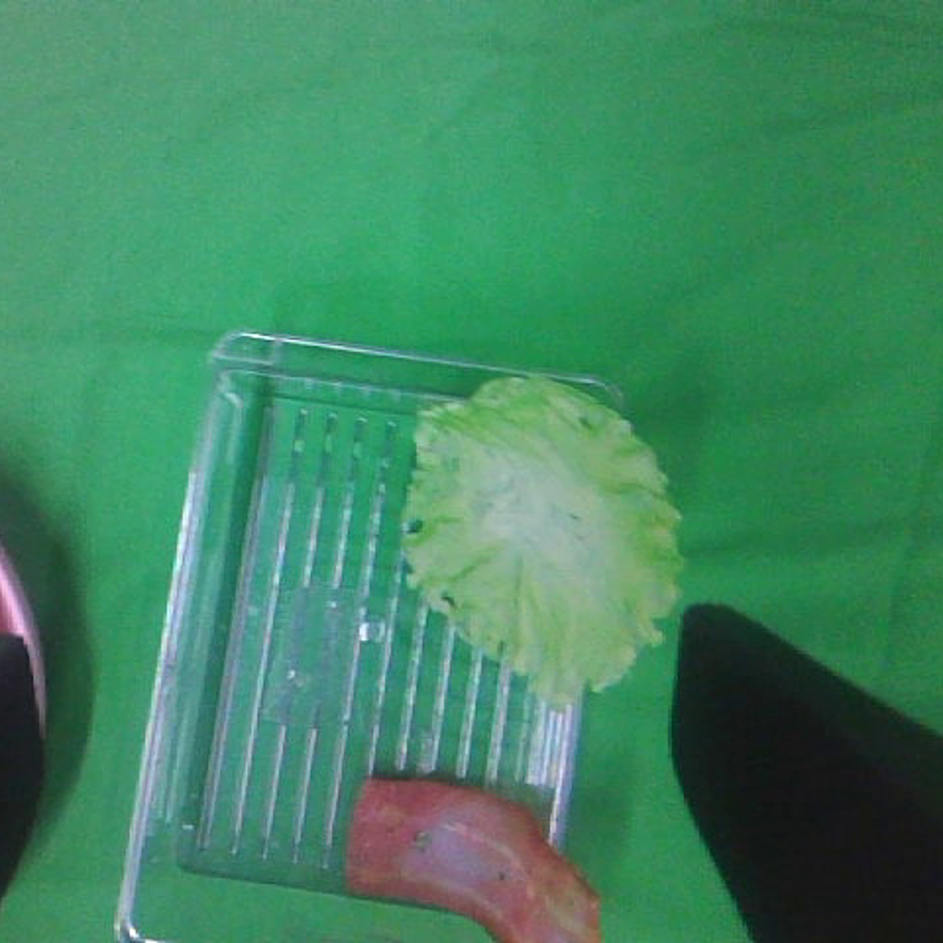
Prompt: By how much, and which way, is the tray at pixel (309, 676) off to the side of the gripper (cm)?
Response: 0.6 left

Prompt: How much approach distance remains between the fingertips and the tray at pixel (309, 676) (cm)?
Response: 20.1

